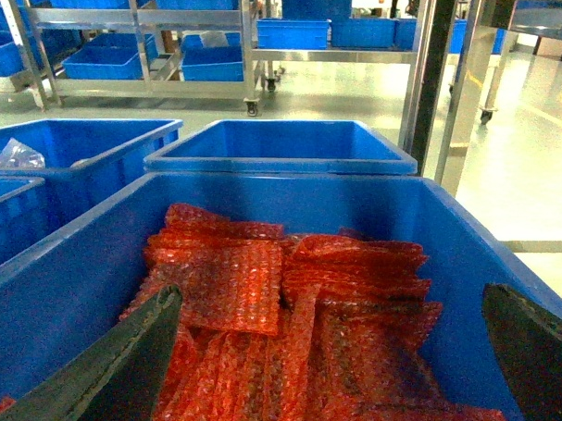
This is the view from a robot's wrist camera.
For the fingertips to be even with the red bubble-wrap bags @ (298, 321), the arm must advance 14.9 cm.
